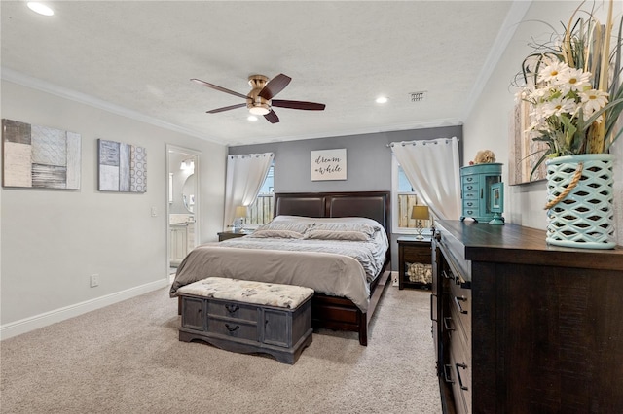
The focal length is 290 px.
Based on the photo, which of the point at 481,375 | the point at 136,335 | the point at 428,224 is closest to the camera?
the point at 481,375

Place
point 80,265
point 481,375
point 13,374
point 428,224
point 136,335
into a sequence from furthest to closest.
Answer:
point 428,224
point 80,265
point 136,335
point 13,374
point 481,375

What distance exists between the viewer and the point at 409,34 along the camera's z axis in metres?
2.07

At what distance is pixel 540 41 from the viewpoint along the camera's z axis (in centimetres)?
155

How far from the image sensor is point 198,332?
2.46 m

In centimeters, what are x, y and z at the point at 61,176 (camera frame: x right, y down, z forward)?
(-264, -32, 302)

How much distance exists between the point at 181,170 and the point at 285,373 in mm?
5309

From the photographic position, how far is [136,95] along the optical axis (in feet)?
10.5

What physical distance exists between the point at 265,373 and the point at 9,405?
1.53 metres

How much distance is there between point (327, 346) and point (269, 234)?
195 cm

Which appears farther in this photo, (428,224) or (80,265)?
(428,224)

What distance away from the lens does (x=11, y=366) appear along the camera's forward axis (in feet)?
7.03

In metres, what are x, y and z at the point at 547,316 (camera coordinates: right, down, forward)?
(0.62, 0.29, 0.75)

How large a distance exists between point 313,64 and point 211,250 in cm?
209

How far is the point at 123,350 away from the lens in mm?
2371

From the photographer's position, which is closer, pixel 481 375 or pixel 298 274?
pixel 481 375

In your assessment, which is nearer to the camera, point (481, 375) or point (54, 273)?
point (481, 375)

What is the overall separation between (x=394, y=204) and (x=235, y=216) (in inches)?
115

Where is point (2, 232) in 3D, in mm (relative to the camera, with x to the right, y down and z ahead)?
(-2814, 235, 2596)

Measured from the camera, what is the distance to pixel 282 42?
2.16 metres

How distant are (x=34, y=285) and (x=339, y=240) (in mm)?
3233

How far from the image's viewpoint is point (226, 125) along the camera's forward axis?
446cm

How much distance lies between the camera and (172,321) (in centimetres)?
295
